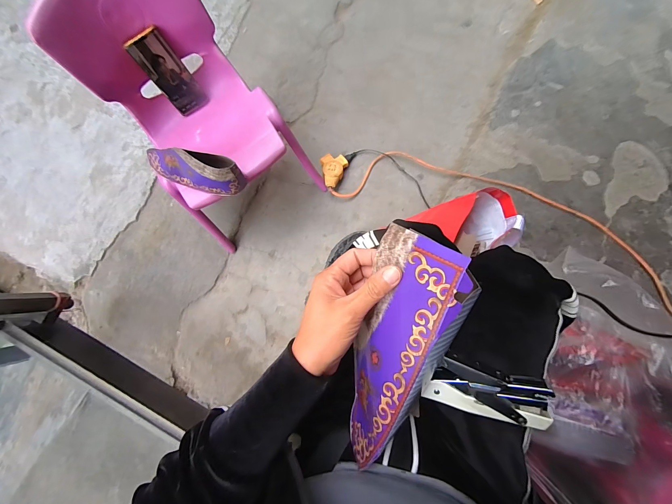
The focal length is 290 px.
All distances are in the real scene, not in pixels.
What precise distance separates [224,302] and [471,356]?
0.702 m

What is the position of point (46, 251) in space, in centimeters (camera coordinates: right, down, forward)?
(-88.5, -0.2, 89.2)

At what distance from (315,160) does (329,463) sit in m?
0.728

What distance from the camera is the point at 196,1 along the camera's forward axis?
53.3 centimetres

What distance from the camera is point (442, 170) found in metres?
0.805

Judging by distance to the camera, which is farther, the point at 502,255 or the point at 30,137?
the point at 30,137

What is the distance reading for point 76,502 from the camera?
30.90 inches

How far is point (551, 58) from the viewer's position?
81.5cm

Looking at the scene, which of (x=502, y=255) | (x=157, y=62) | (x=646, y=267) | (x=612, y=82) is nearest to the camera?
(x=502, y=255)

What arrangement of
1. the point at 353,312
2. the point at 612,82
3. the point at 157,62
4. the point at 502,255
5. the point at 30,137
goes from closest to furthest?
the point at 353,312 < the point at 502,255 < the point at 157,62 < the point at 612,82 < the point at 30,137

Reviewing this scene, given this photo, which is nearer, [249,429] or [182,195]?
[249,429]

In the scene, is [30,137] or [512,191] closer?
[512,191]

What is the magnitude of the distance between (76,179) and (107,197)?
0.103m

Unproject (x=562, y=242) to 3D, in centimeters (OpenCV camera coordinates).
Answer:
(58.5, -2.5, 75.4)

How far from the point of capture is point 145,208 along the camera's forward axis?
90.5cm

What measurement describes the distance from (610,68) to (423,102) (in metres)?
0.526

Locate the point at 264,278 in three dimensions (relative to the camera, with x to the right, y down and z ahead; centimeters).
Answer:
(-20.5, 7.5, 83.9)

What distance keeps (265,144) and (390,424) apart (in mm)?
575

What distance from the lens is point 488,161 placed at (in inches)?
31.60

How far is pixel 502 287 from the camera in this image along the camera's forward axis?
31.1cm

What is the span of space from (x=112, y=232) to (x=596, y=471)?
127.7 cm

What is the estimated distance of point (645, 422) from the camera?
1.524 feet

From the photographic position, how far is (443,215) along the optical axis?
0.539 m
